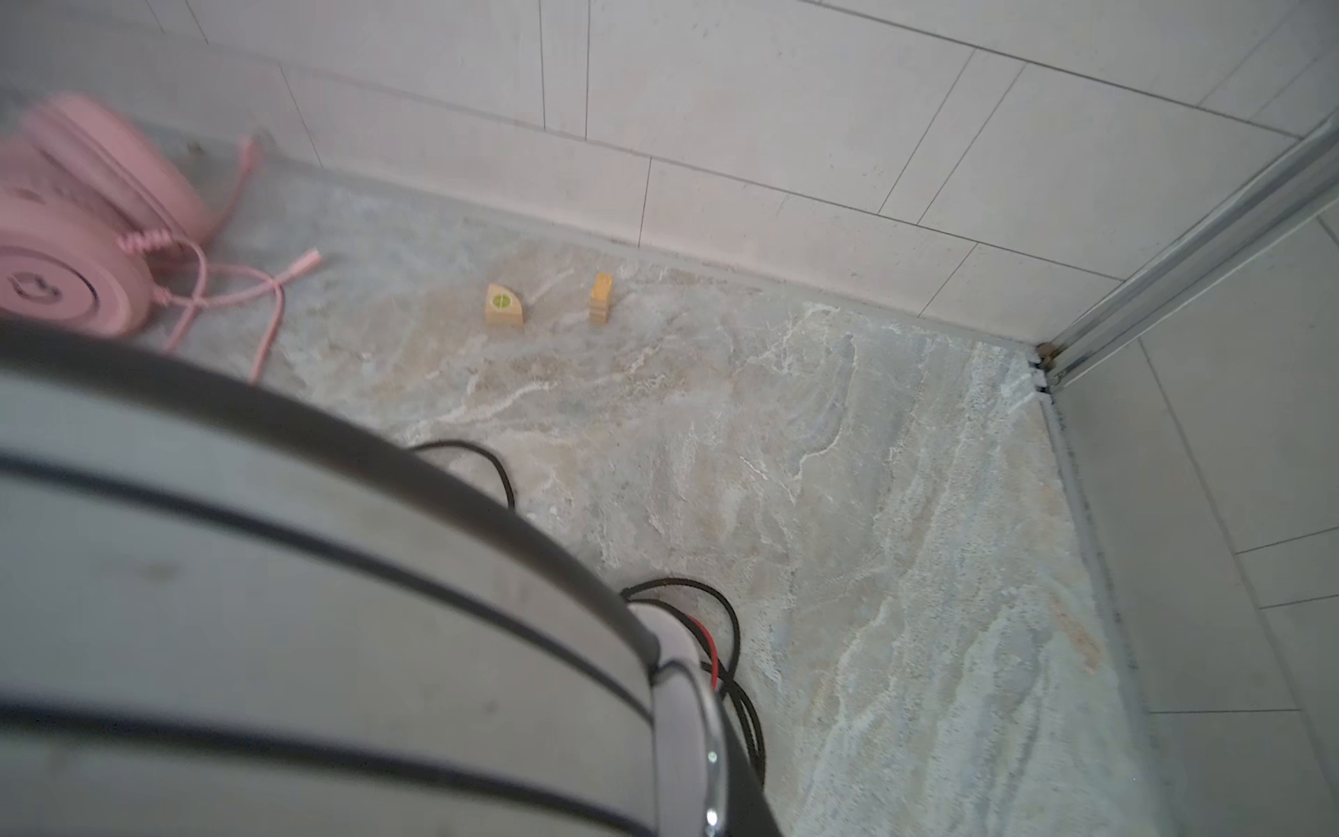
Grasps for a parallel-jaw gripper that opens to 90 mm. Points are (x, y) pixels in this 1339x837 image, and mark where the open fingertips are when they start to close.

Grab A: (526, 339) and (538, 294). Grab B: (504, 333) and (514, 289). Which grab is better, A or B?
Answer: B

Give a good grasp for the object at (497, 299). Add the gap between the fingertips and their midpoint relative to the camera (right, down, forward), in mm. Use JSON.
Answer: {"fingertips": [[473, 313], [533, 307]], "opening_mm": 50, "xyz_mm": [-123, -113, 406]}

